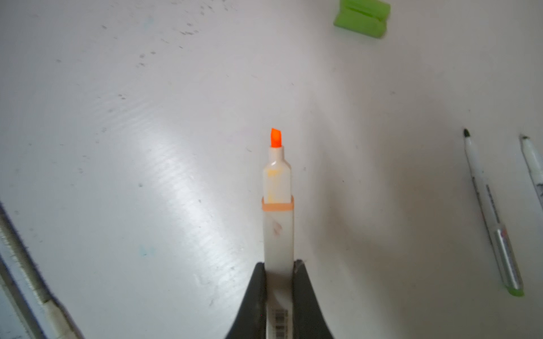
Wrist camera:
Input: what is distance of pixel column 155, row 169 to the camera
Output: 0.156 m.
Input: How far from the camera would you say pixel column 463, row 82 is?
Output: 0.169 m.
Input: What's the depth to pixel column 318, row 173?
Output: 0.162 m.
